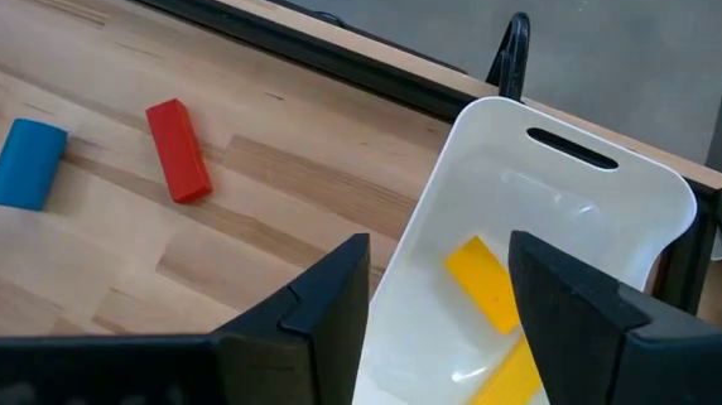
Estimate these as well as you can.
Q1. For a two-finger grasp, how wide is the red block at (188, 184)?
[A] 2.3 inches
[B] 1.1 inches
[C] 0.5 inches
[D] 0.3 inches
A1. [B] 1.1 inches

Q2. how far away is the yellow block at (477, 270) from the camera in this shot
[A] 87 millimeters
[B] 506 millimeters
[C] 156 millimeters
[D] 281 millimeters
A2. [D] 281 millimeters

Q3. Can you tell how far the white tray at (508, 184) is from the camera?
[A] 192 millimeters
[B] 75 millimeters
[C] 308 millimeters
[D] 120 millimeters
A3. [C] 308 millimeters

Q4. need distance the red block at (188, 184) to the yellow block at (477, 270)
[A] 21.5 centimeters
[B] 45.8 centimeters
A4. [A] 21.5 centimeters

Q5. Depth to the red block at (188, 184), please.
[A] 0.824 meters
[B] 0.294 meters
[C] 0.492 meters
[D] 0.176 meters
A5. [B] 0.294 meters

